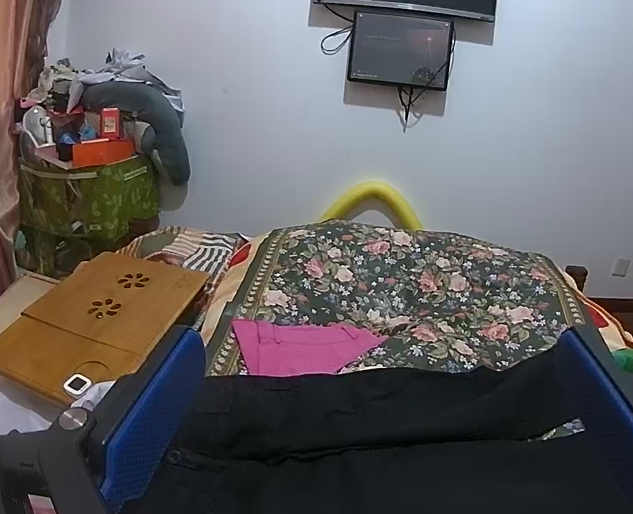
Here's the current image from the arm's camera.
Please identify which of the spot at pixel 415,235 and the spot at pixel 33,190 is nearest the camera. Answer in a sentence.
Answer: Of the two, the spot at pixel 415,235 and the spot at pixel 33,190, the one nearest the camera is the spot at pixel 415,235.
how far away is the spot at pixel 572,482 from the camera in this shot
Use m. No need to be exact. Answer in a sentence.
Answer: In camera coordinates, the spot at pixel 572,482 has a depth of 0.4m.
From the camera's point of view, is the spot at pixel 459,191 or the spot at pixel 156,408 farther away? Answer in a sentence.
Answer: In terms of distance to the camera, between the spot at pixel 156,408 and the spot at pixel 459,191 the larger belongs to the spot at pixel 459,191.
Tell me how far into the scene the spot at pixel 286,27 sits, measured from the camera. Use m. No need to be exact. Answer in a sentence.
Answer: Measured from the camera, the spot at pixel 286,27 is 1.6m away.
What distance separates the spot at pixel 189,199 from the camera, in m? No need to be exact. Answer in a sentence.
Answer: The estimated depth of the spot at pixel 189,199 from the camera is 1.9m.
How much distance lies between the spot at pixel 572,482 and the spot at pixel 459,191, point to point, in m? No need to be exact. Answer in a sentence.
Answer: Between the spot at pixel 572,482 and the spot at pixel 459,191, the distance is 1.5m.
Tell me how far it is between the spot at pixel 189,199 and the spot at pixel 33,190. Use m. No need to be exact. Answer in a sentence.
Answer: A string stretched from the spot at pixel 189,199 to the spot at pixel 33,190 would measure 0.8m.
